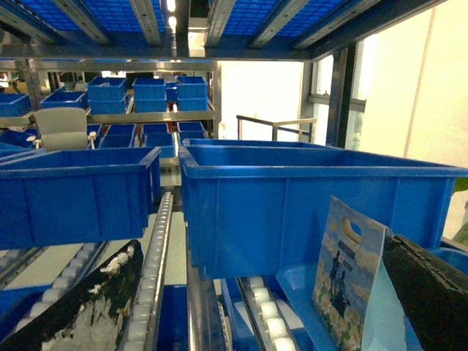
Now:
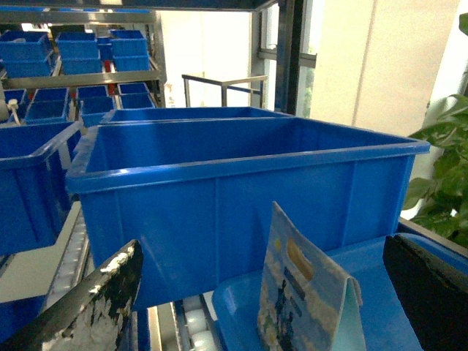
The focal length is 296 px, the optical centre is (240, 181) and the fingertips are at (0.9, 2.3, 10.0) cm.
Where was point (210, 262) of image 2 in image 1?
[276, 248]
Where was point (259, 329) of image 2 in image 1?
[315, 300]
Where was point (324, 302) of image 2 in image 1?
[369, 252]
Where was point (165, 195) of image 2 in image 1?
[250, 187]
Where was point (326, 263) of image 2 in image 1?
[371, 223]
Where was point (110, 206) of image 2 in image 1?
[213, 190]
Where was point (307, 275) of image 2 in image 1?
[357, 241]
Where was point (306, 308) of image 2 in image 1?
[356, 263]
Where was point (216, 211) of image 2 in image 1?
[285, 205]
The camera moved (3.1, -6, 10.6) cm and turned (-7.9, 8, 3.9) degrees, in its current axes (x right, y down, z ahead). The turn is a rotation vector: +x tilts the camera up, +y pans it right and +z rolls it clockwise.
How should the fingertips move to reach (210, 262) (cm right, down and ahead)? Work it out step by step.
Match in image 1: (276, 248)
Lens distortion: small
Without the rotation = (276, 248) rotated by (7.9, -8, -3.9) degrees = (237, 205)
Disparity in y = 205 − 262 = -57 px
Pixels from centre = 205 − 181 = 24 px
Depth = (focal length × move down − pixels from centre × move ahead) ÷ disparity = (296 × (-6) − 24 × 10.6) ÷ (-57) = (-1776 − 254.4) ÷ (-57) = -2030.4 ÷ (-57) = 35.6 cm
Right of the camera = (x − centre x) × depth ÷ focal length = (210 − 240) × 35.6 ÷ 296 = -3.6 cm
Down from the camera = (y − centre y) × depth ÷ focal length = (262 − 181) × 35.6 ÷ 296 = 9.7 cm
From the fingertips = (right, down, depth) − fingertips = (-3.6, 9.7, 35.6) − (0.9, 2.3, 10.0) = (-4.5, 7.4, 25.6) cm
Is that point where the fingertips would close? no
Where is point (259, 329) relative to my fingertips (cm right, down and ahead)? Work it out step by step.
Match in image 1: (315, 300)
Lens distortion: small
Without the rotation = (315, 300) rotated by (7.9, -8, -3.9) degrees = (276, 249)
Disparity in y = 249 − 329 = -80 px
Pixels from centre = 249 − 181 = 68 px
Depth = (focal length × move down − pixels from centre × move ahead) ÷ disparity = (296 × (-6) − 68 × 10.6) ÷ (-80) = (-1776 − 720.8) ÷ (-80) = -2496.8 ÷ (-80) = 31.2 cm
Right of the camera ≈ 2.1 cm
Down from the camera ≈ 15.8 cm
From the fingertips = (right, down, depth) − fingertips = (2.1, 15.8, 31.2) − (0.9, 2.3, 10.0) = (1.2, 13.5, 21.2) cm
Is that point where the fingertips would close? no
